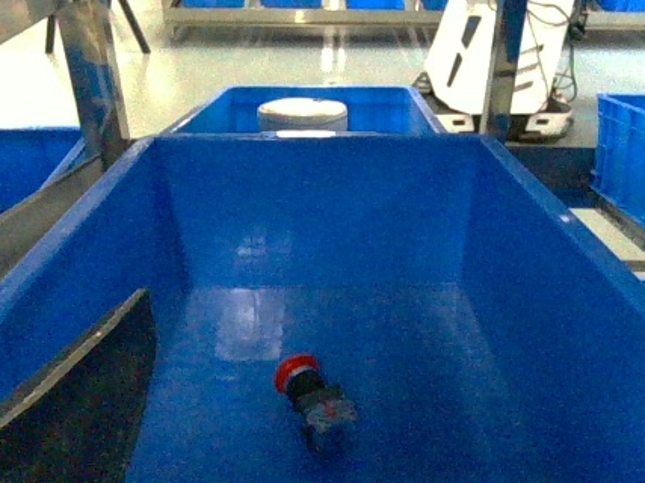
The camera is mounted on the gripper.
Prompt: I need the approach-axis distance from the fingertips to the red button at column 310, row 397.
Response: Estimated 22.9 cm.

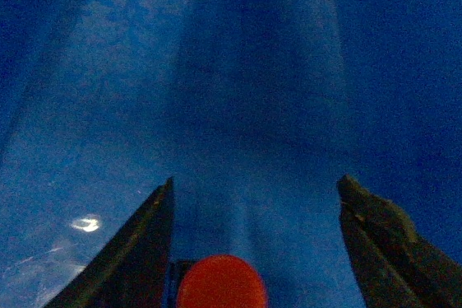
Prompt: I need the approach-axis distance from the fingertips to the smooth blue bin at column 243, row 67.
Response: Estimated 25.1 cm.

